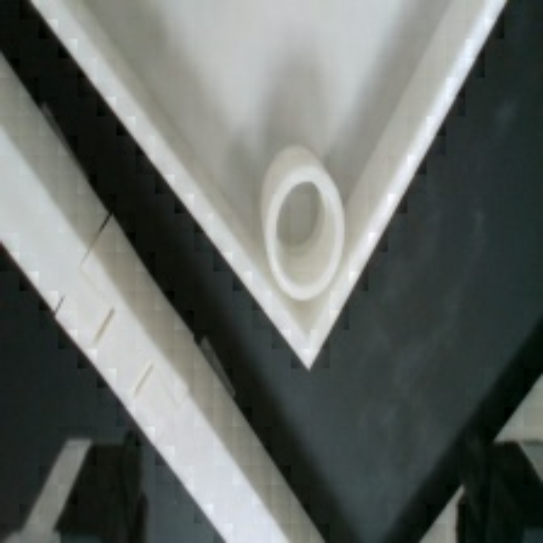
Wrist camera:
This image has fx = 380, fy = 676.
What is the depth value of the spot at pixel (410,321)? Measure in mm. A rough figure will do. Answer: Approximately 197 mm
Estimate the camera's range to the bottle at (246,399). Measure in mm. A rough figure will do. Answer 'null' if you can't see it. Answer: null
How far into the scene is the spot at pixel (459,258), counting from the camera? Measure in mm. A rough figure will do. Answer: Approximately 193 mm
round socket visible? Answer: Yes
